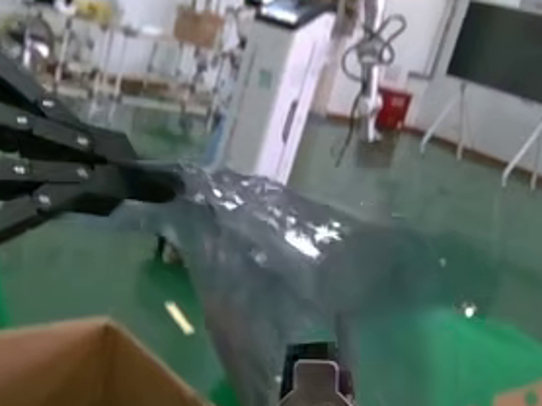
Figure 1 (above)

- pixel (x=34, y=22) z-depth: 5.7 meters
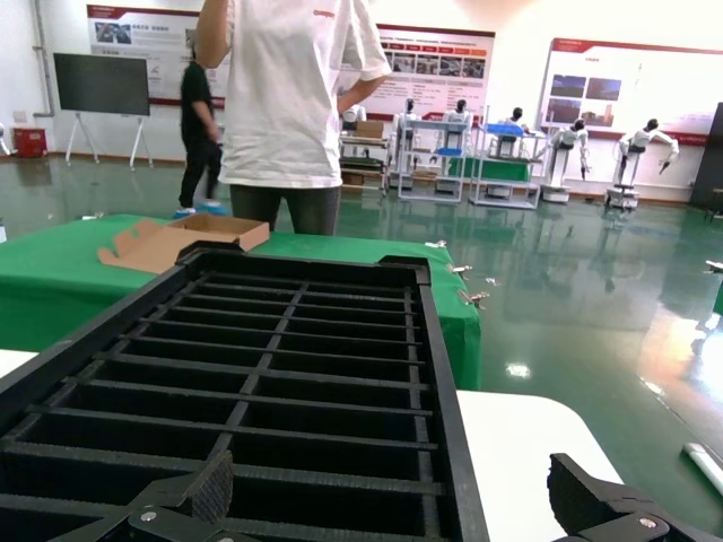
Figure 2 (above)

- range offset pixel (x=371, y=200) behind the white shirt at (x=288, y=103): 4.6 meters
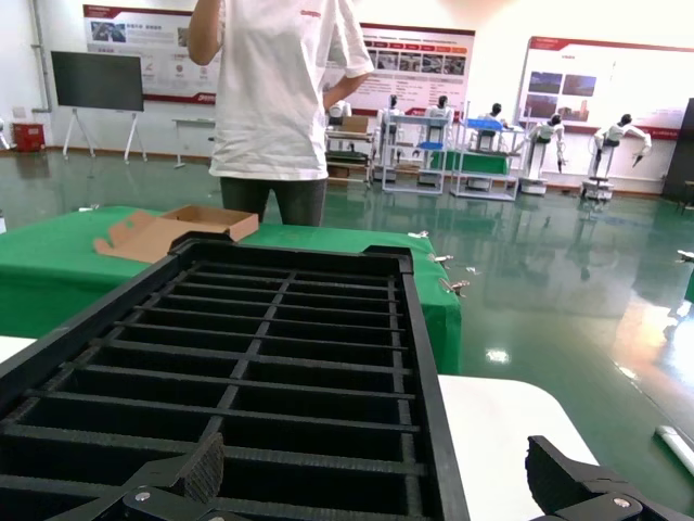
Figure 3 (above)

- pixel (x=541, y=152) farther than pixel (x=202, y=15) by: 5.1 meters
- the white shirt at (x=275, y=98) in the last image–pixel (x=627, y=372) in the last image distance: 2.0 meters
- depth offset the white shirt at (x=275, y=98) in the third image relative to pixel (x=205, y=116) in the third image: -5.9 meters
